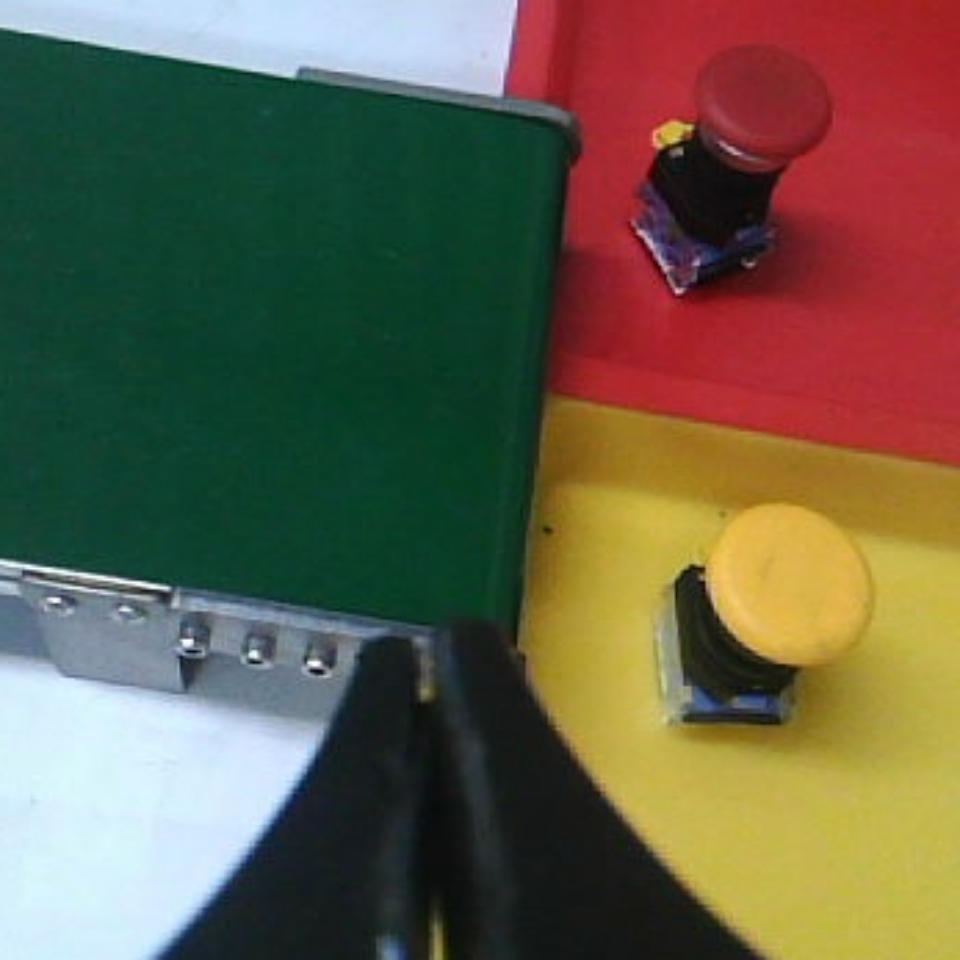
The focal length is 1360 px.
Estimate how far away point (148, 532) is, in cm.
30.7
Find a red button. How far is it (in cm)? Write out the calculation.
Position in the image: (764, 95)
Endpoints: (698, 105), (831, 105)
Size in pixels = 831 - 698 = 133 px
True size ≈ 3.6 cm
Distance from the camera = focal length × true size / size in pixels = 1360 × 3.6 / 133 = 36.8 cm
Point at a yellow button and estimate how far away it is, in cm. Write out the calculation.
Position in the image: (789, 579)
Endpoints: (727, 522), (850, 646)
Size in pixels = √((850 - 727)² + (646 - 522)²) = 175 px
True size ≈ 3.8 cm
Distance from the camera = focal length × true size / size in pixels = 1360 × 3.8 / 175 = 29.5 cm
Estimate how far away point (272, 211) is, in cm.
35.2
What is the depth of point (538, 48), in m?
0.44
